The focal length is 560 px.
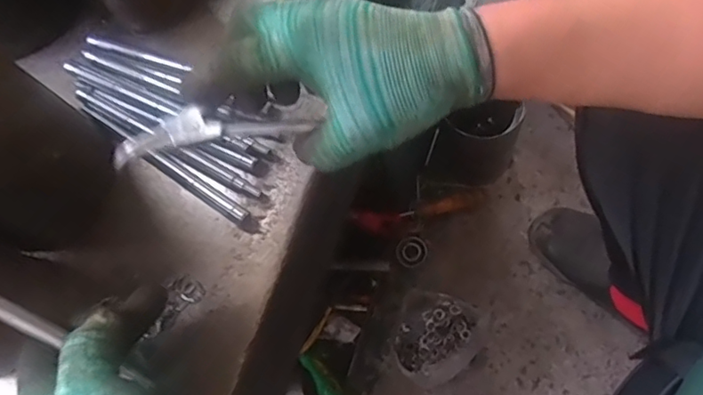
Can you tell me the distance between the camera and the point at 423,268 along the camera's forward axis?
0.827 metres

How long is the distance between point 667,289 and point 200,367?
1.248ft

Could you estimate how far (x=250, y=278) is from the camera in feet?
1.359

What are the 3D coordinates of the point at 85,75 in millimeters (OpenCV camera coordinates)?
(-201, -94, 474)

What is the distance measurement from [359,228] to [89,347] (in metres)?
0.528

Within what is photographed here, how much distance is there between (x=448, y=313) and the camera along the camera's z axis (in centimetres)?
77.5

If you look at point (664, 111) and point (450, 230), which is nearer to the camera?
point (664, 111)

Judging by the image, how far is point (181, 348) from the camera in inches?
16.03

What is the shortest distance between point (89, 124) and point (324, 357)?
48.9cm

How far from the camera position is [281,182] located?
17.27 inches

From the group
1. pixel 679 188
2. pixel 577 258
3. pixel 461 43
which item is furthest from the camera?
pixel 577 258

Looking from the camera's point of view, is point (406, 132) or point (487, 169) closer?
point (406, 132)

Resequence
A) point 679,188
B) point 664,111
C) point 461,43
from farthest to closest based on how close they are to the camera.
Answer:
point 679,188, point 664,111, point 461,43

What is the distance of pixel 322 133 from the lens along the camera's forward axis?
32.4 centimetres

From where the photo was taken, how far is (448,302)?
773 mm

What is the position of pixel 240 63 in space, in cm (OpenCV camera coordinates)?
(-5.7, -7.1, 31.5)

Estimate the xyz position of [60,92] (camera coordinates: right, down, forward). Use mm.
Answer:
(-231, -84, 499)

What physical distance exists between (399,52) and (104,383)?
0.229 metres

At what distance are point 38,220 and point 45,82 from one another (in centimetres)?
15.6

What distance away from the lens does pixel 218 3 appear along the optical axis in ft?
1.657

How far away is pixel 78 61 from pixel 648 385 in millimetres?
508

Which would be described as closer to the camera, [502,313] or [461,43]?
[461,43]

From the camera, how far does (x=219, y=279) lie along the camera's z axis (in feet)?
1.378
